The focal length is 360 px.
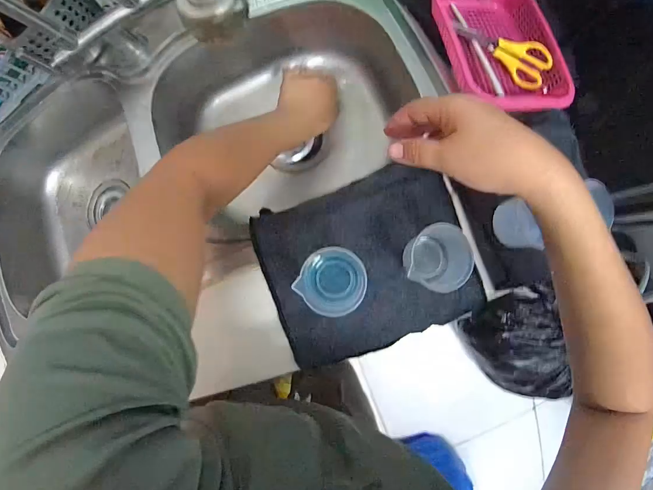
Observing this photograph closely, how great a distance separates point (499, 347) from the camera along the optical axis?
0.921 m

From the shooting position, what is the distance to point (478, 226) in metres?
0.341

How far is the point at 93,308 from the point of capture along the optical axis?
139mm

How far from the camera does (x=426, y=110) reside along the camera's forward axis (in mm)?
235

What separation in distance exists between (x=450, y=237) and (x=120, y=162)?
22.25 inches

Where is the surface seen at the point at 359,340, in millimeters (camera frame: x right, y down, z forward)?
(33, 93, 345)

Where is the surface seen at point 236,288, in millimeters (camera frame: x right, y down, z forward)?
(-89, 43, 347)

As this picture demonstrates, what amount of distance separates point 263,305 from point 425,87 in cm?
29.8

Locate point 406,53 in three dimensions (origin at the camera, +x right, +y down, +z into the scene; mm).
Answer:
(96, -228, 378)

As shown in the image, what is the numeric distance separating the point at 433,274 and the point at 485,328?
769mm

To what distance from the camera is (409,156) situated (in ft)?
0.806

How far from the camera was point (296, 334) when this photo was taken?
13.59 inches

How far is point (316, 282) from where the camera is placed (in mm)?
285

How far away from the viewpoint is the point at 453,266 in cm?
28.3

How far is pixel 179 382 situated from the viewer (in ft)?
0.532
